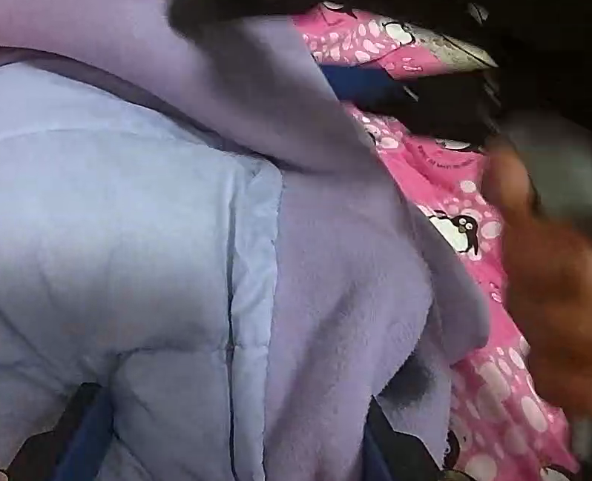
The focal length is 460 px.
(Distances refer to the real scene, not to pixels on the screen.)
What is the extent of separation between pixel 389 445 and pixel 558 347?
0.058 m

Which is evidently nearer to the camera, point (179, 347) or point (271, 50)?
point (179, 347)

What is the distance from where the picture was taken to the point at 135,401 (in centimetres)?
10.2

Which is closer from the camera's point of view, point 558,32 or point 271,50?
point 558,32

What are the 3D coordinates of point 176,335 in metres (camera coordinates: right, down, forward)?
(-0.029, 0.023, 0.107)

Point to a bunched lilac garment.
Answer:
[109, 252]

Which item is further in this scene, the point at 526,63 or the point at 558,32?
the point at 526,63

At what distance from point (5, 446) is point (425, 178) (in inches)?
15.97

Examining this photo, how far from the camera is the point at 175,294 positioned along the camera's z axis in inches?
4.28

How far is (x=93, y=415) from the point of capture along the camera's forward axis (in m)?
0.093

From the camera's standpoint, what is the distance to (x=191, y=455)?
0.101 m

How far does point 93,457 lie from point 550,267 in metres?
0.123

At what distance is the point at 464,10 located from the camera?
9.7cm

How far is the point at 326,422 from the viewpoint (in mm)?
96

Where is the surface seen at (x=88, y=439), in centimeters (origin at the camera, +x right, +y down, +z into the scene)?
(-4.6, 4.4, 8.7)

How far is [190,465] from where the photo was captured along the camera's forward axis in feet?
0.331

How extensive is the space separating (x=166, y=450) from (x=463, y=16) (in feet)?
0.431

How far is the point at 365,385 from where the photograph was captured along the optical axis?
0.338 ft
